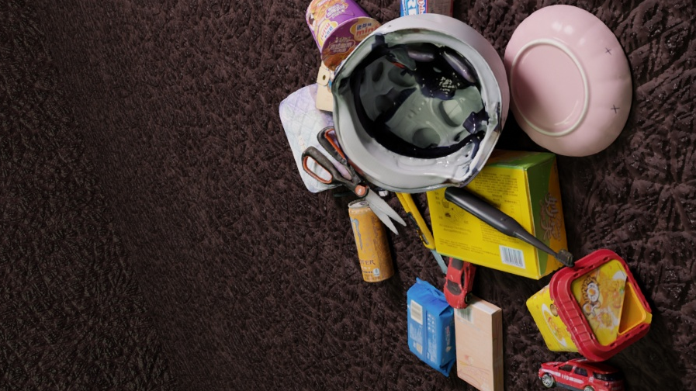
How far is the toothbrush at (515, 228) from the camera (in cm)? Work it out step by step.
Edge pixels: (447, 187), (573, 265)
Physical span parallel to the image plane ~ 19.2 cm
Span in the image = sqrt((573 - 447)**2 + (265 - 187)**2) = 148 px
Focal length ~ 710 px
Depth = focal length * physical span / span in the image = 710 * 19.2 / 148 = 92.1 cm
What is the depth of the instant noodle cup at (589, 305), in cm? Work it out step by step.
Edge pixels: (543, 339), (639, 287)
Physical span parallel to the image plane ~ 13.9 cm
Span in the image = sqrt((639 - 543)**2 + (339 - 287)**2) = 109 px
Depth = focal length * physical span / span in the image = 710 * 13.9 / 109 = 90.5 cm
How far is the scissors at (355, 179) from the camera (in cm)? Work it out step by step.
Edge pixels: (318, 133), (397, 234)
Physical span parallel to the image plane ~ 22.3 cm
Span in the image = sqrt((397 - 318)**2 + (234 - 133)**2) = 128 px
Depth = focal length * physical span / span in the image = 710 * 22.3 / 128 = 123.7 cm
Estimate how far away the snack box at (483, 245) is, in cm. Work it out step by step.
Edge pixels: (429, 217), (564, 217)
Physical span parallel to the image plane ~ 19.1 cm
Span in the image = 564 - 429 = 135 px
Depth = focal length * physical span / span in the image = 710 * 19.1 / 135 = 100.5 cm
